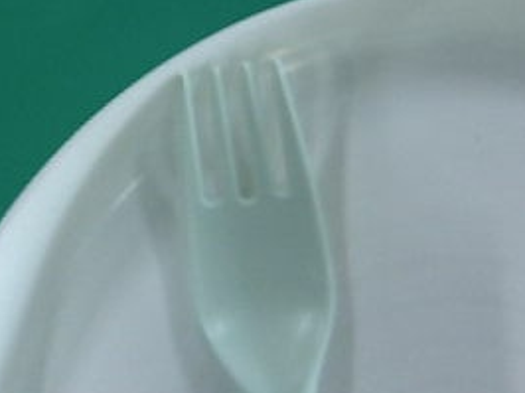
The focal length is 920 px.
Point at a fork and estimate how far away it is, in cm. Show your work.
Position in the image: (263, 281)
Edge pixels: (197, 311), (333, 290)
Span in pixels = √((333 − 197)² + (311 − 290)²) = 138 px
True span ≈ 2.4 cm
Distance = focal length × true span / span in pixels = 920 × 2.4 / 138 = 16.0 cm
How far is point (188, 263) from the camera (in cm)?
15.9
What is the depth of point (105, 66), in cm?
16.4
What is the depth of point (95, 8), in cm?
16.4
